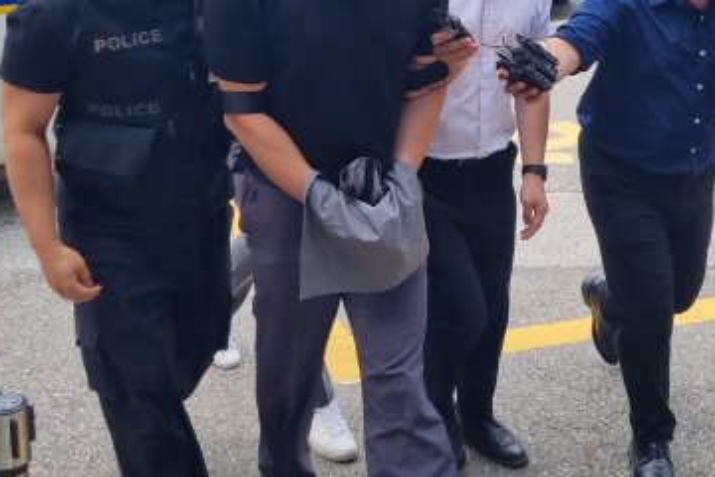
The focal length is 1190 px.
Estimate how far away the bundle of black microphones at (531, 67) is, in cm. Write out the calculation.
Opposite edges: (497, 64), (557, 64)
Real size ≈ 12.9 cm
Size in the image = 557 − 497 = 60 px
Distance from the camera = focal length × real size / size in the image = 1190 × 12.9 / 60 = 255.8 cm
